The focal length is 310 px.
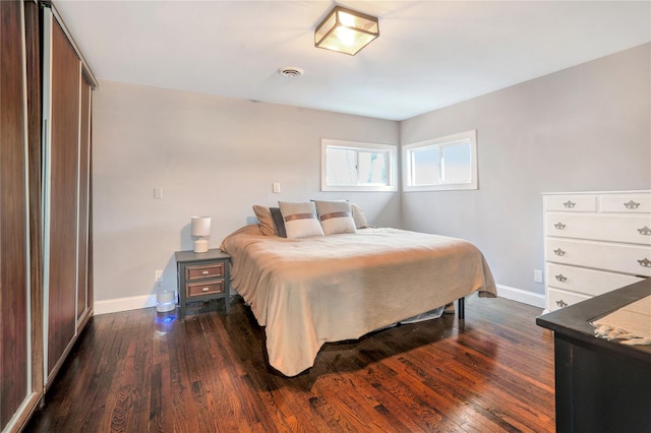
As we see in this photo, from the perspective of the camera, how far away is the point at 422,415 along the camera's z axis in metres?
1.53

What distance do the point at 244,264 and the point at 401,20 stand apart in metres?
2.14

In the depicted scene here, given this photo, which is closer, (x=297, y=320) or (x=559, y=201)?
(x=297, y=320)

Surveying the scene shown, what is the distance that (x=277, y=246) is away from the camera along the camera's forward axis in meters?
2.54

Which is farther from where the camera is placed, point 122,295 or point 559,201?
point 122,295

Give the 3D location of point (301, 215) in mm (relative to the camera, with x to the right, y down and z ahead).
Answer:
(-250, -5, 3213)

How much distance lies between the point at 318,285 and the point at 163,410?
3.35 ft

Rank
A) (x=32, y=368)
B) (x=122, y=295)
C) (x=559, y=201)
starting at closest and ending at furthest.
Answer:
(x=32, y=368)
(x=559, y=201)
(x=122, y=295)

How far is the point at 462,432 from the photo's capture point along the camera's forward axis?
1.41 m

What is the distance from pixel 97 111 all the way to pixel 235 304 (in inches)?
91.2

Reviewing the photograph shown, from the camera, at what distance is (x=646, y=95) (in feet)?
7.80

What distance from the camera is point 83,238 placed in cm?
254

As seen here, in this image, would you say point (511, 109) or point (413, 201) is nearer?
point (511, 109)

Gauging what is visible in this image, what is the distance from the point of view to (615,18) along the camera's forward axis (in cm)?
206

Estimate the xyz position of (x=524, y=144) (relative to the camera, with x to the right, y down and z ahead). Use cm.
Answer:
(205, -74, 317)

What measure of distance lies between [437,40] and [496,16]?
400mm

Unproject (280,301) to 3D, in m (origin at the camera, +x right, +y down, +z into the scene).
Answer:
(-0.26, 0.48, 1.74)

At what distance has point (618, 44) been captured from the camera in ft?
7.85

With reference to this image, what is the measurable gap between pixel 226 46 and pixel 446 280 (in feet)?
8.12

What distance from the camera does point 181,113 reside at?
3277mm

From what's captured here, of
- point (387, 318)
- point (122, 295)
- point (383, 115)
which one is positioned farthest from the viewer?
point (383, 115)

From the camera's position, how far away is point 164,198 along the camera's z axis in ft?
10.6

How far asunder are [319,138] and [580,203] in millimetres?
2815
